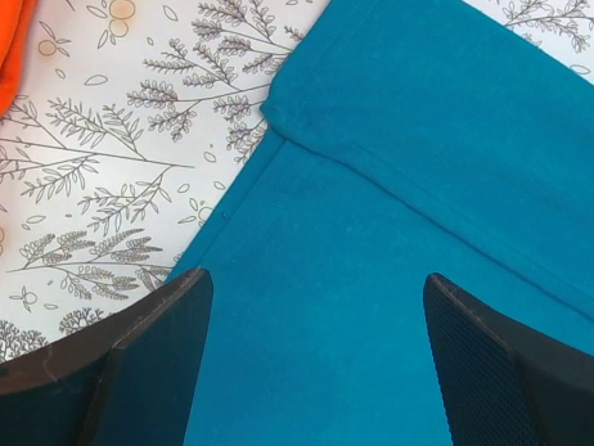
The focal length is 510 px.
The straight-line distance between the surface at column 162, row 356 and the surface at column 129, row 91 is 19 centimeters.
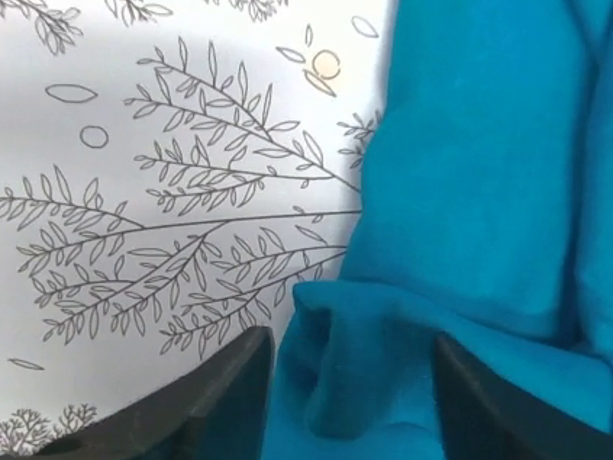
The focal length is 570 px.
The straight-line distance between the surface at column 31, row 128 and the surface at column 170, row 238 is 4 centimeters.
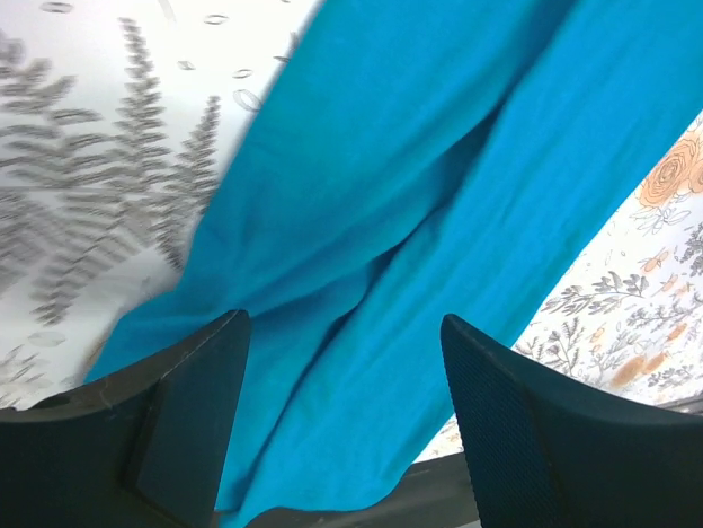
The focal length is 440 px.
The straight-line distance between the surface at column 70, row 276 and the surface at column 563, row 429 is 14 centimeters.
